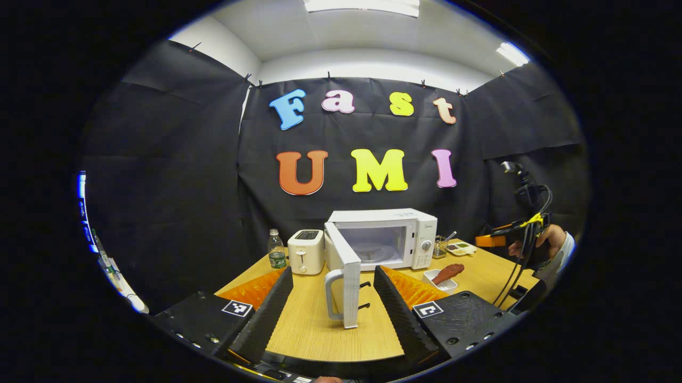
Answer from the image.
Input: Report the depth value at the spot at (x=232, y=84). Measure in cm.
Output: About 71.7 cm from the camera.
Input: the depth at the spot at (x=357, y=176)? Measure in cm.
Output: 98.2 cm.
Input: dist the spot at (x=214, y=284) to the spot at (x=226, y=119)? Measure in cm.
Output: Somewhere around 105.9 cm.
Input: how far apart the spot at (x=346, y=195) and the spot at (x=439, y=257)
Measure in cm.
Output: Roughly 62.9 cm.
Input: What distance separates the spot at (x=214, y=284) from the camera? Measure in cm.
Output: About 60.7 cm.
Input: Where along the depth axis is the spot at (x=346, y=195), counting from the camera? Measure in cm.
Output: Somewhere near 97.5 cm.
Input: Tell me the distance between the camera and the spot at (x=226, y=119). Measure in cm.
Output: Roughly 74.2 cm from the viewpoint.
